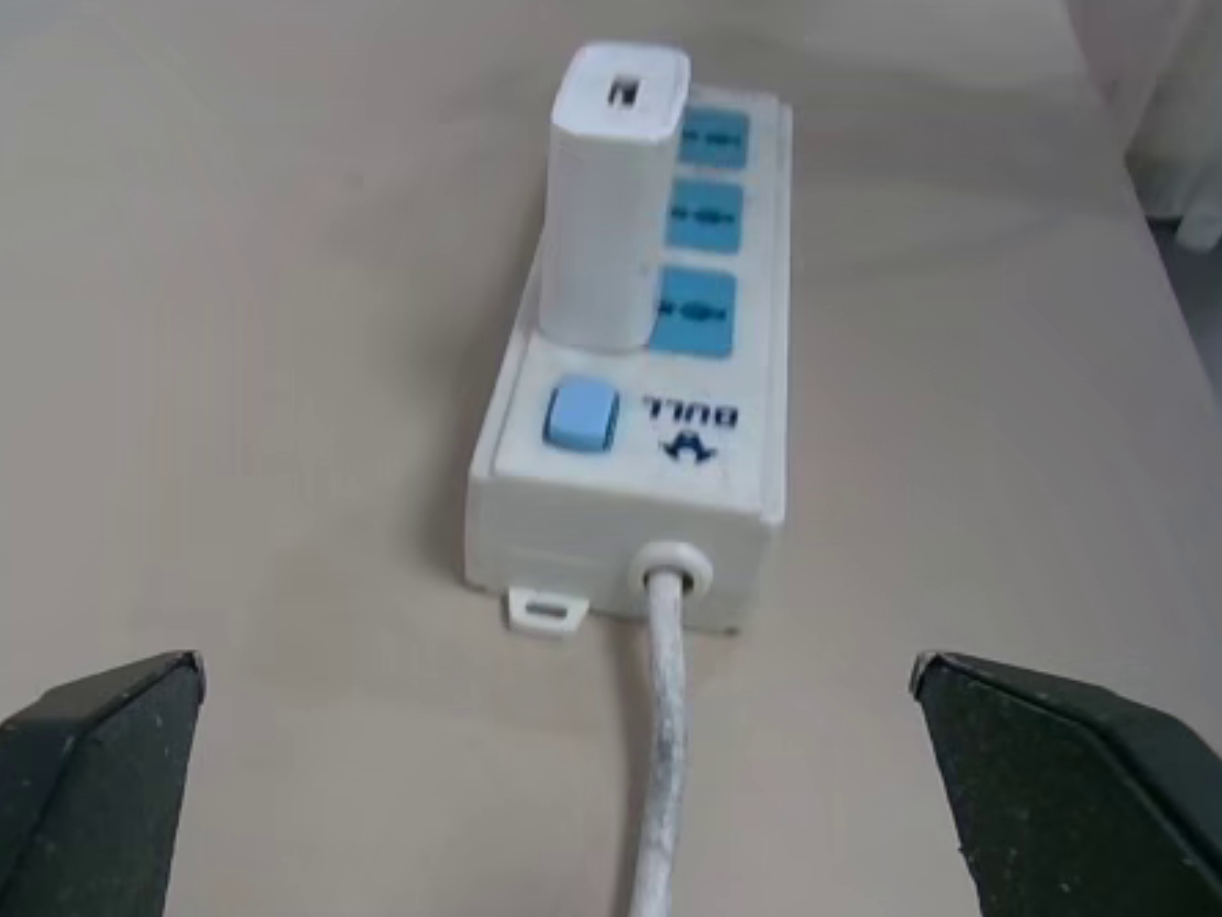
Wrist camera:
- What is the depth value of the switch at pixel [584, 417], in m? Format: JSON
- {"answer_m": 0.195}
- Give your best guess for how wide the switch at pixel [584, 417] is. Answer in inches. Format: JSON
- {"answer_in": 0.5}
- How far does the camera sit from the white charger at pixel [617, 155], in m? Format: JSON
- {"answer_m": 0.179}
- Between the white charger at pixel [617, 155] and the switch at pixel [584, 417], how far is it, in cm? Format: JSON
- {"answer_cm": 4.4}
